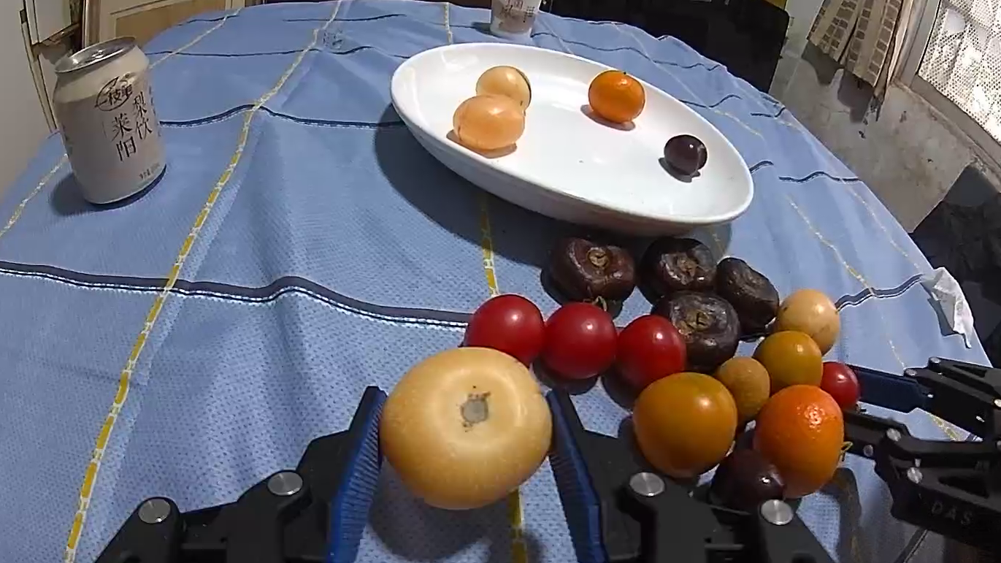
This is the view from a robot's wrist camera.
**how far away is the white plate at (x=574, y=168) from the dark plum-like fruit at (x=683, y=155)
Use a full sentence.**
The dark plum-like fruit at (x=683, y=155) and the white plate at (x=574, y=168) are 8.7 cm apart.

**What's the depth to the dark plum-like fruit at (x=683, y=155)? Use a full sentence.**
The depth of the dark plum-like fruit at (x=683, y=155) is 28.2 cm.

**Width across the pale yellow round fruit at (x=464, y=418), please. Use a full sentence.**
For the pale yellow round fruit at (x=464, y=418), the width is 4.1 cm.

